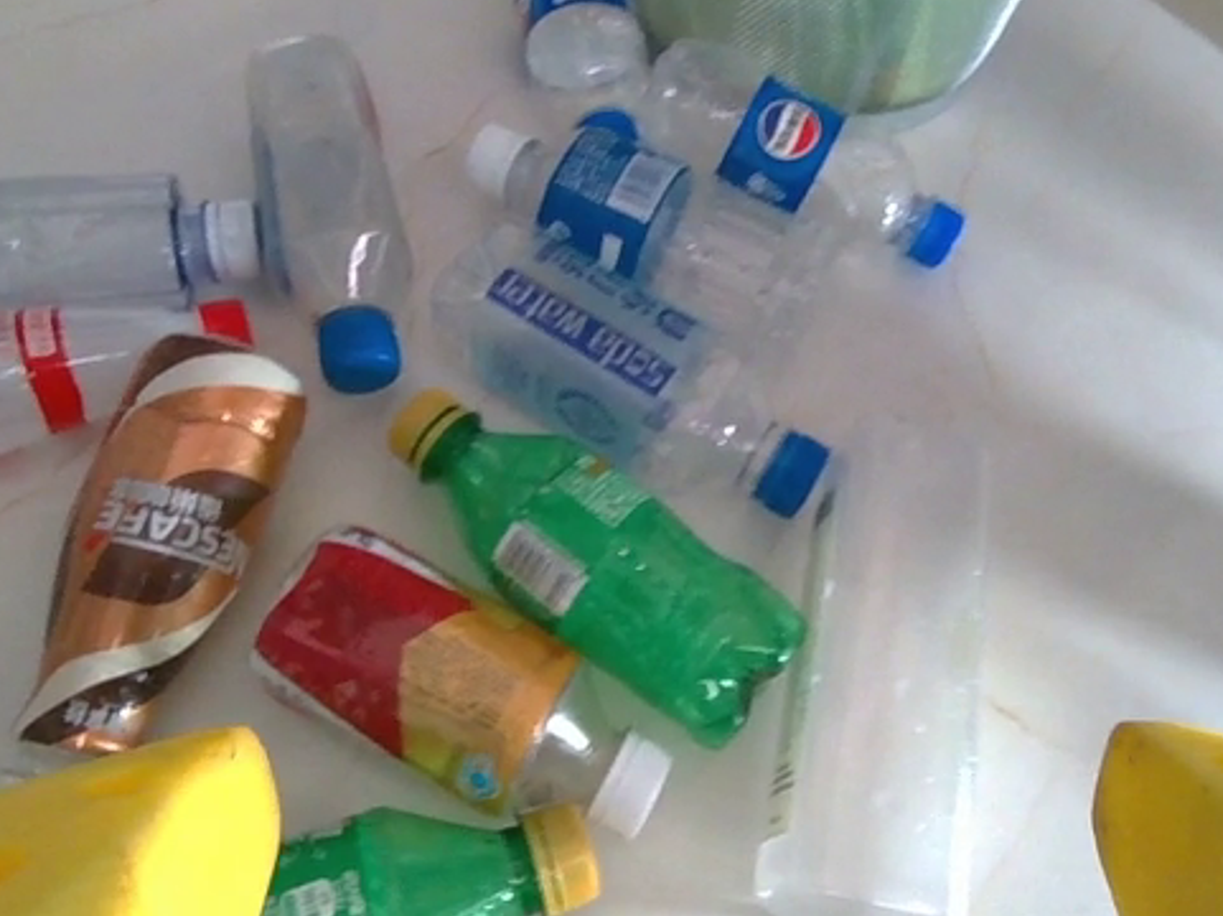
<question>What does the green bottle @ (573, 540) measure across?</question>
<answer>0.054 meters</answer>
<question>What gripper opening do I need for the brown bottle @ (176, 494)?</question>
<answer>0.054 meters</answer>
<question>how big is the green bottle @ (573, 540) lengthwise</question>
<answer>0.156 meters</answer>
